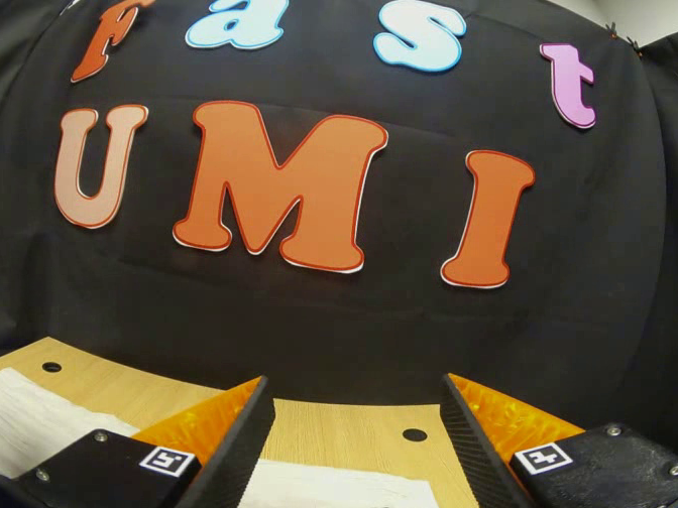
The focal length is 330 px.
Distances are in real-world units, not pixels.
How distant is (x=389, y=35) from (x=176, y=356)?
0.89 meters

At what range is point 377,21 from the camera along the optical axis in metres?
0.51

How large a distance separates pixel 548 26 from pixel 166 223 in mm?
1093

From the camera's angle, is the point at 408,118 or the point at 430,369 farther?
the point at 430,369

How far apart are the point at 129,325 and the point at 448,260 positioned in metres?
0.68

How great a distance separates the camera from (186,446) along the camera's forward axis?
80 millimetres

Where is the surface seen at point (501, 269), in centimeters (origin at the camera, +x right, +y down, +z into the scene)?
(34.4, 4.0, 62.2)

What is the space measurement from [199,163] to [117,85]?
0.33 m

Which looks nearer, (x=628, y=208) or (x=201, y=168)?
(x=201, y=168)

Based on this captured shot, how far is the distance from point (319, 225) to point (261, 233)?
104mm

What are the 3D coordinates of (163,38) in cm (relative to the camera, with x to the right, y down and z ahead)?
(-39.4, -52.7, 47.4)

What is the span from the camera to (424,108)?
0.54 metres

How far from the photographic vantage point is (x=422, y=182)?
1.868 ft

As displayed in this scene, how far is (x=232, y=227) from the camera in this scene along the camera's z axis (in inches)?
21.98

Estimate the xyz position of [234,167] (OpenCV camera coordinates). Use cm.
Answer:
(-18.7, -17.2, 53.4)

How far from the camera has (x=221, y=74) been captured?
0.51 m

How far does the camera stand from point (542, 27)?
0.52 meters

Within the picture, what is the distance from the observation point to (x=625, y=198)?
0.62 metres

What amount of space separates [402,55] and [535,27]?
443 millimetres

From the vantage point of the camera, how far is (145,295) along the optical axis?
0.56 metres

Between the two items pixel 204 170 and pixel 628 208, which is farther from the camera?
pixel 628 208
